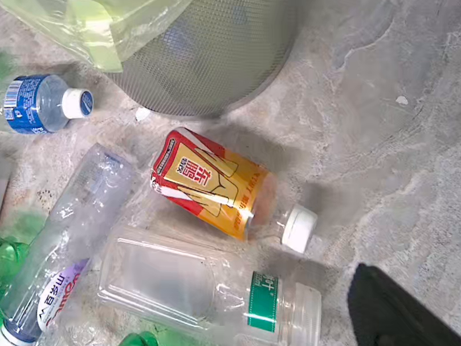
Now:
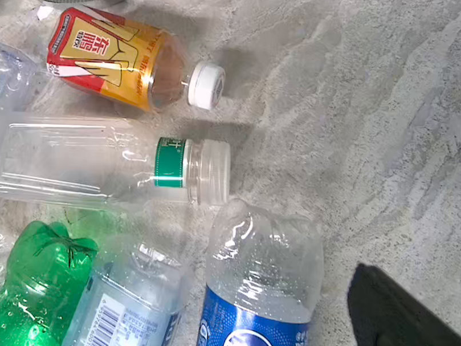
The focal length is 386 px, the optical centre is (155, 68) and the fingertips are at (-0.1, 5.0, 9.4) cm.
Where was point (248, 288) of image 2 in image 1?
out of view
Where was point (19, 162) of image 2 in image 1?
[122, 274]
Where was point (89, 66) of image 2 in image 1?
[191, 193]
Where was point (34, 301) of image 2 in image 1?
out of view
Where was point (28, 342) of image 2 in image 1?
out of view
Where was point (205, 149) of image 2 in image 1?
[298, 296]
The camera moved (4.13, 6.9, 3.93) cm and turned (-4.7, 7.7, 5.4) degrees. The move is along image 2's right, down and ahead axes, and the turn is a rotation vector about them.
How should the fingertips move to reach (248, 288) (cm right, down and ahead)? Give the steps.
Match in image 1: out of view, so can't triangulate
Estimated depth ≈ 19.6 cm
Right of the camera ≈ 4.7 cm
Down from the camera ≈ 10.5 cm
Offset = (right, down, depth) - fingertips = (4.7, 10.5, 19.6) - (-0.1, 5.0, 9.4) = (4.8, 5.5, 10.2) cm
Between the fingers? no
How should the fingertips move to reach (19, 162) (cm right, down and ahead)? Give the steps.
Match in image 1: (122, 274)
Lens distortion: small, but non-square pixels can throw off triangulation
Estimated depth ≈ 26.2 cm
Right of the camera ≈ -9.3 cm
Down from the camera ≈ 6.0 cm
Offset = (right, down, depth) - fingertips = (-9.3, 6.0, 26.2) - (-0.1, 5.0, 9.4) = (-9.2, 1.0, 16.8) cm
Between the fingers? no
